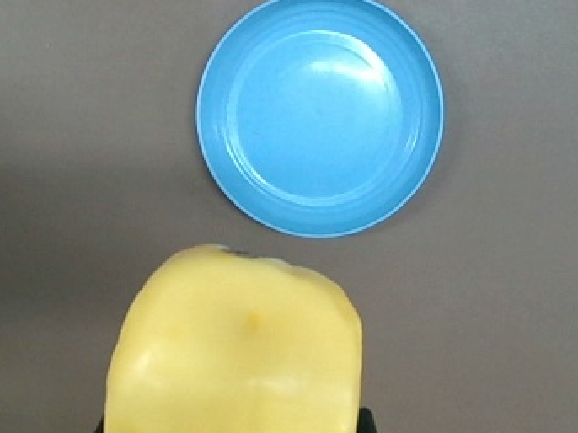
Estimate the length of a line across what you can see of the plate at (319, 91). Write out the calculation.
True size ~ 19.6 cm
Opposite edges: (198, 113), (442, 113)
Apparent size = 442 - 198 = 244 px
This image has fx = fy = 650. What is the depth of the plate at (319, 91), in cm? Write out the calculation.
Distance from the camera = focal length * true size / apparent size = 650 * 19.6 / 244 = 52.2 cm
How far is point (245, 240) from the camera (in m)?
0.57
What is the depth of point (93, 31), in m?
0.55
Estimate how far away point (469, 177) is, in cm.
54.5
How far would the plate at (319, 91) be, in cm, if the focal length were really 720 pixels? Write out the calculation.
Distance from the camera = focal length * true size / apparent size = 720 * 19.6 / 244 = 57.8 cm
